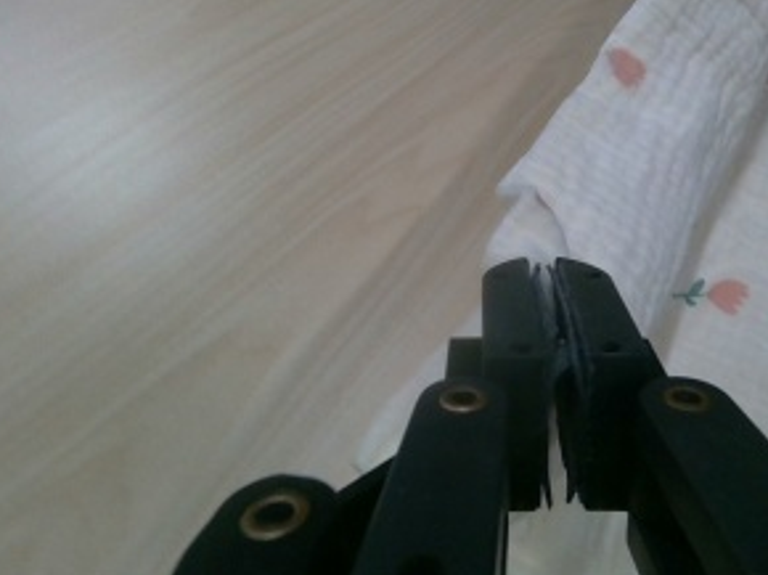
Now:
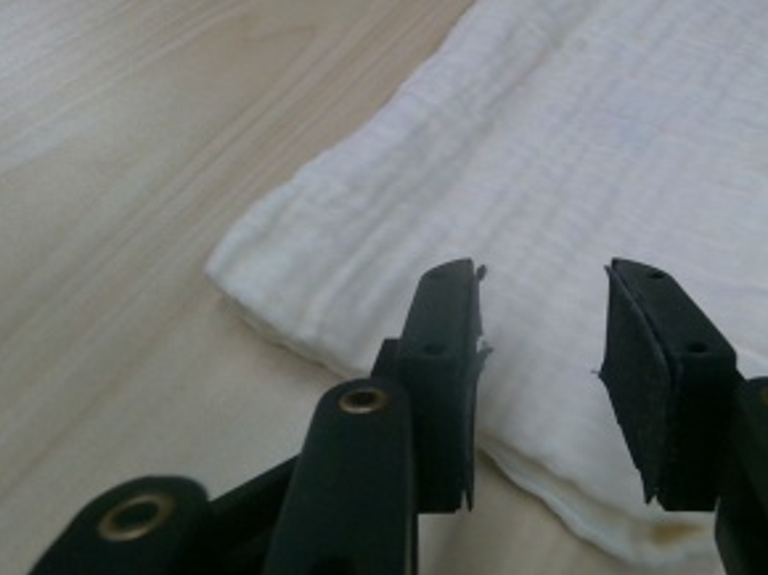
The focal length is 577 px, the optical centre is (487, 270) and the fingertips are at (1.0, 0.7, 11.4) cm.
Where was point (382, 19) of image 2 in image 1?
[478, 196]
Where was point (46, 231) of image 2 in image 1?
[218, 417]
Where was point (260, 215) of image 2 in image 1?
[394, 408]
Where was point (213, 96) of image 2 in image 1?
[342, 281]
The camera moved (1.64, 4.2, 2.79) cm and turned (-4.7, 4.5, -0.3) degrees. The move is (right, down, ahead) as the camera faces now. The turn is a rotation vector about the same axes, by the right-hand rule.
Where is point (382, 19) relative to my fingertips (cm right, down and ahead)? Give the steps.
In image 1: (478, 196)
Lens distortion: small
Corrected for the turn = (478, 196) rotated by (4.7, -4.5, 0.3) degrees = (433, 147)
Parallax in y = 147 - 19 = 128 px
Pixels from centre = 147 - 270 = -123 px
Depth = (focal length * move down - pixels from centre * move ahead) / parallax = (577 * 4.2 - (-123) * 2.79) / 128 = (2423.4 - (-343.17)) / 128 = 2766.57 / 128 = 21.6 cm
Right of the camera = (x - centre x) * depth / focal length = (382 - 487) * 21.6 / 577 = -3.9 cm
Down from the camera = (y - centre y) * depth / focal length = (19 - 270) * 21.6 / 577 = -9.4 cm
From the fingertips = (right, down, depth) - fingertips = (-3.9, -9.4, 21.6) - (1.0, 0.7, 11.4) = (-4.9, -10.1, 10.2) cm
Between the fingers? no
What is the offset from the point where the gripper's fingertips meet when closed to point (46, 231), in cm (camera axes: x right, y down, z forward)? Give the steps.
In image 1: (218, 417)
Lens distortion: small
Corrected for the turn = (218, 417) rotated by (4.7, -4.5, 0.3) degrees = (165, 371)
Parallax in y = 371 - 231 = 140 px
Pixels from centre = 371 - 270 = 101 px
Depth = (focal length * move down - pixels from centre * move ahead) / parallax = (577 * 4.2 - 101 * 2.79) / 140 = (2423.4 - 281.79) / 140 = 2141.61 / 140 = 15.3 cm
Right of the camera: about -11.9 cm
Down from the camera: about -1.0 cm
From the fingertips = (right, down, depth) - fingertips = (-11.9, -1.0, 15.3) - (1.0, 0.7, 11.4) = (-12.9, -1.7, 3.9) cm
Between the fingers? no
